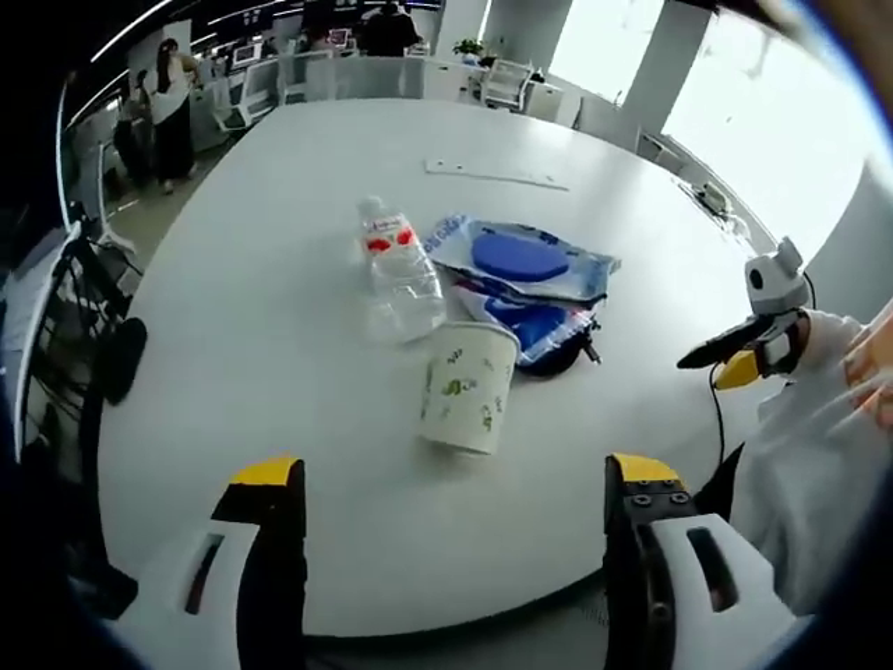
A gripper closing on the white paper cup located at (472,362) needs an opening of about 5.6 centimeters.
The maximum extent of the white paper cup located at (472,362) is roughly 8.4 centimeters.
